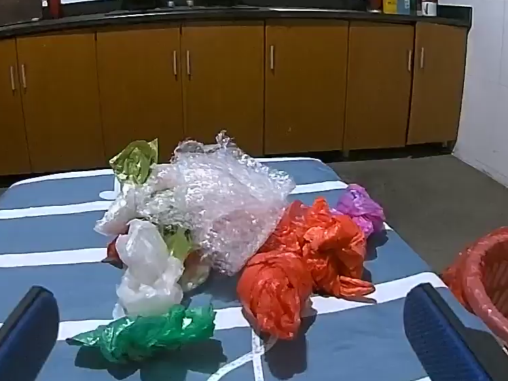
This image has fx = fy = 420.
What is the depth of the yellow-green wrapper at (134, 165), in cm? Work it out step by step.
Actual size ≈ 6.3 cm
Edge pixels: (117, 178), (157, 148)
Size in the image = √((157 - 117)² + (178 - 148)²) = 50 px
Distance from the camera = focal length · actual size / size in the image = 420 · 6.3 / 50 = 52.9 cm
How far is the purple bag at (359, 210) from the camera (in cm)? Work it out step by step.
Actual size ≈ 6.5 cm
Edge pixels: (341, 194), (382, 230)
Size in the image = √((382 - 341)² + (230 - 194)²) = 55 px
Distance from the camera = focal length · actual size / size in the image = 420 · 6.5 / 55 = 49.6 cm
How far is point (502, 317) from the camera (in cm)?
31.4
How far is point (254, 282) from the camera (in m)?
0.35
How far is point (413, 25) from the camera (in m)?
1.88
